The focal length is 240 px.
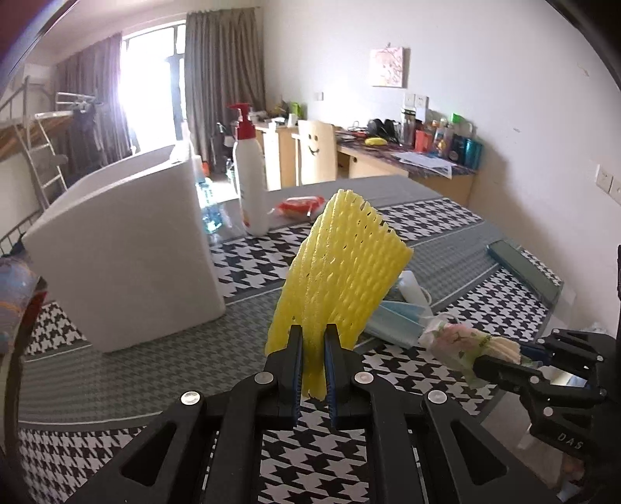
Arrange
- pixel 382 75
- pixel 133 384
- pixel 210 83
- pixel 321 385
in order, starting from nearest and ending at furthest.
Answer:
pixel 321 385 → pixel 133 384 → pixel 382 75 → pixel 210 83

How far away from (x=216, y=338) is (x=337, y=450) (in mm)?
152

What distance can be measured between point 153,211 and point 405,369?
0.24 meters

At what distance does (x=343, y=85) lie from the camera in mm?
1497

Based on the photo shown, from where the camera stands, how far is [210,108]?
2.65 metres

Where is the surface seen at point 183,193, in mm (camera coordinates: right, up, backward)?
(-91, 54, -146)

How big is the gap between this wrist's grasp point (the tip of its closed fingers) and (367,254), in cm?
5.3

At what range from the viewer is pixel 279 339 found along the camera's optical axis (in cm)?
12.3

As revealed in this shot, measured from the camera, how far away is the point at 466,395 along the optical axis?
16.3 centimetres

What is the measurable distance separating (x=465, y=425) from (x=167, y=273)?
8.40 inches

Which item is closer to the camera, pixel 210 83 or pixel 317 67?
pixel 317 67

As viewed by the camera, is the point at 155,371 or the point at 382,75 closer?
the point at 155,371

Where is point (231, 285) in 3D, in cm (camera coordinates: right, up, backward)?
(-9.6, -1.9, -27.4)

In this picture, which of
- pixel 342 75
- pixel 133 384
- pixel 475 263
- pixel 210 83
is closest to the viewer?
pixel 133 384

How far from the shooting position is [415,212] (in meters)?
0.44

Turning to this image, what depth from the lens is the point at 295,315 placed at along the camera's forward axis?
119mm

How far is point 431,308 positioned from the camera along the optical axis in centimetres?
24.8

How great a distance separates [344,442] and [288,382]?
0.375ft

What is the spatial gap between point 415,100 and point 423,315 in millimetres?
1415

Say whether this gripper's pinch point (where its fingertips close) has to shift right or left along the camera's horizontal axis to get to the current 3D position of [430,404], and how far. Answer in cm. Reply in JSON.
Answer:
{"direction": "right", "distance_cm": 3.9}

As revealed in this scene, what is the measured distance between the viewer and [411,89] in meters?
1.03

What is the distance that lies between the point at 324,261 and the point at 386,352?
5.27 inches

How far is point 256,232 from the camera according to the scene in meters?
0.35

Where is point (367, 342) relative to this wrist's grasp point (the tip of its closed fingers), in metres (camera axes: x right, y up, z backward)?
(0.053, -0.034, -0.086)

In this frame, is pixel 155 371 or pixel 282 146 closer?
pixel 155 371

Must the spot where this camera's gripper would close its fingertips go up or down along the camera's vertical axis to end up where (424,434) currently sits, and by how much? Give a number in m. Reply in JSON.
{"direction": "down", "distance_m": 0.018}

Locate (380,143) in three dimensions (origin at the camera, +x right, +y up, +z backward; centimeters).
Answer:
(33.4, 62.4, -102.6)
